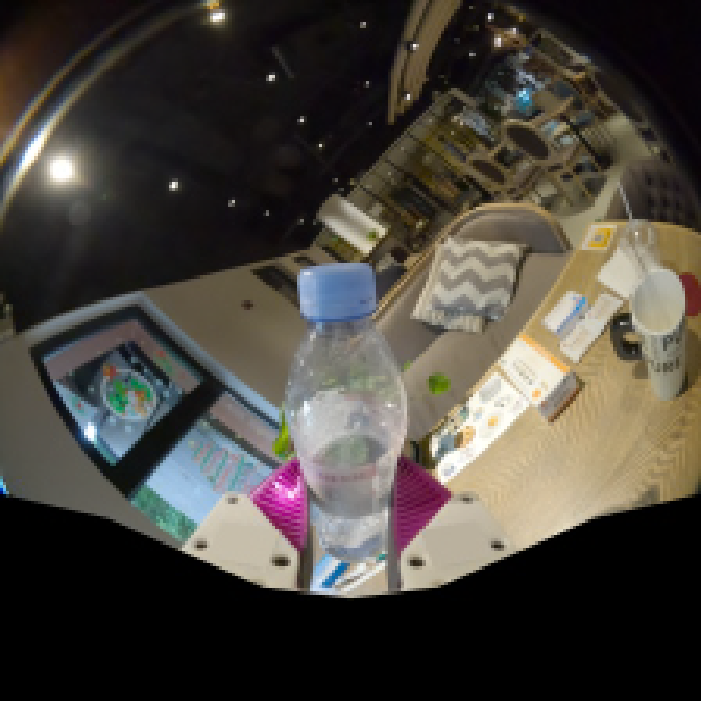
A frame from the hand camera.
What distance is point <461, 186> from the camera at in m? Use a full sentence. From the viewpoint of this photo, point <461, 186> is 5.0m away.
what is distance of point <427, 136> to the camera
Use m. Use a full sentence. In camera coordinates, point <427, 136> has a depth of 4.7m.
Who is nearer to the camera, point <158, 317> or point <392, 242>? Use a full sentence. Depth-wise, of point <158, 317> and point <392, 242>, the nearer is point <158, 317>.
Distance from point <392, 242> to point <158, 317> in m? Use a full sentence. From point <158, 317> to point <392, 242> it is 3.7m.
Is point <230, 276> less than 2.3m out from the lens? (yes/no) no
